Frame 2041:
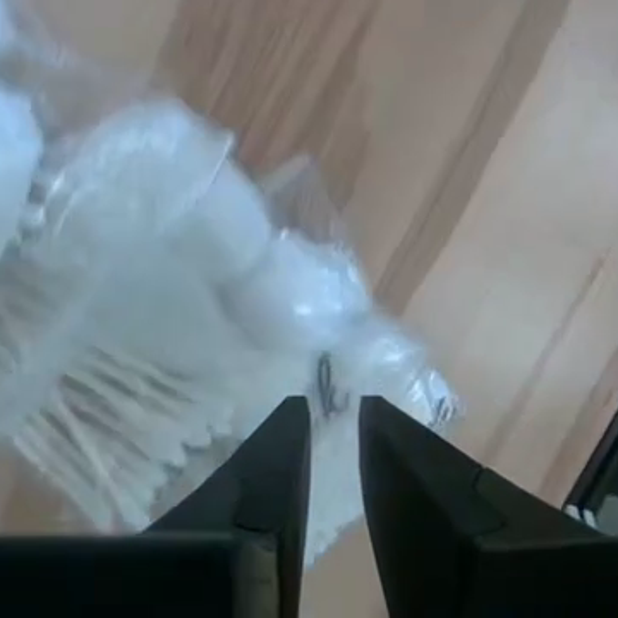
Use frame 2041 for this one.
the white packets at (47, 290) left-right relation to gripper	Left
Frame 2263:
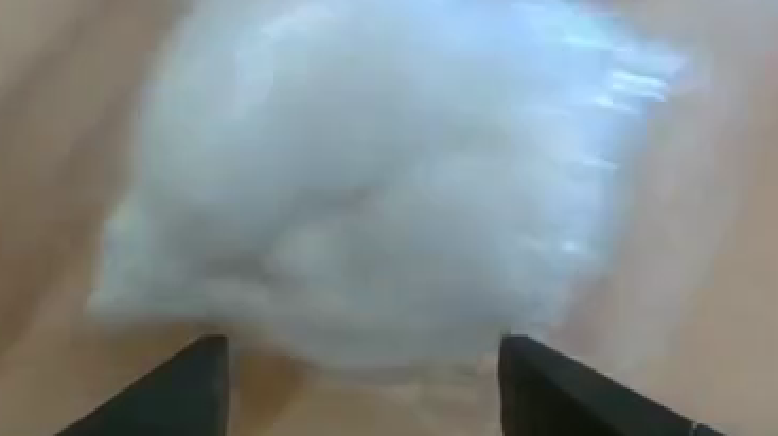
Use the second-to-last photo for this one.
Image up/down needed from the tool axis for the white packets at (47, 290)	Up
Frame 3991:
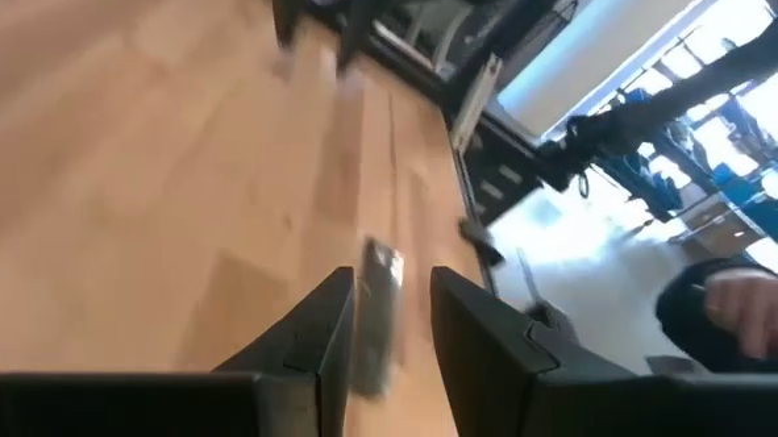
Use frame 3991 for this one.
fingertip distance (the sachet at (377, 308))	18.8 centimeters
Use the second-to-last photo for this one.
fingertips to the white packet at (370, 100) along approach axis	1.7 centimeters
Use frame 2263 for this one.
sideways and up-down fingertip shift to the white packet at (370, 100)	0.1 centimeters left / 3.8 centimeters up
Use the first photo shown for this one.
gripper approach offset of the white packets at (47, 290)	1.8 centimeters
